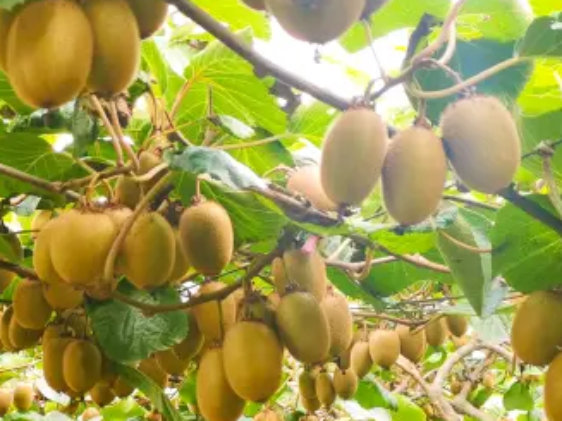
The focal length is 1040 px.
From this vantage point, how far off is the cluster of kiwifruit near (413,158)? Use meters. Answer in JSON.
=> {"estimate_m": 0.599}
I need to know: is the spot at pixel (265,353) over 1.8 m from the camera? Answer in JSON.
=> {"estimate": false}
the camera and the spot at pixel (76,225) more than 1 m apart? Answer in JSON.
=> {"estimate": false}
